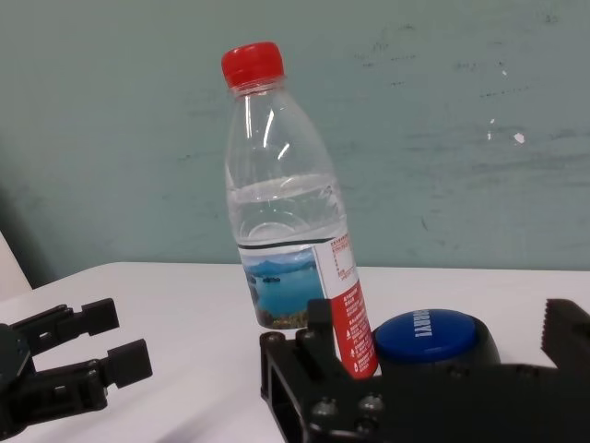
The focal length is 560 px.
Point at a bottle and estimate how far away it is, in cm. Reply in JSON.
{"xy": [288, 216], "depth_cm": 28.1}
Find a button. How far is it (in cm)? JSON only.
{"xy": [427, 336], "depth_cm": 34.8}
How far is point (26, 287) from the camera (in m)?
1.091
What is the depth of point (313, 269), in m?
0.286
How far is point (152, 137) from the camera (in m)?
0.813
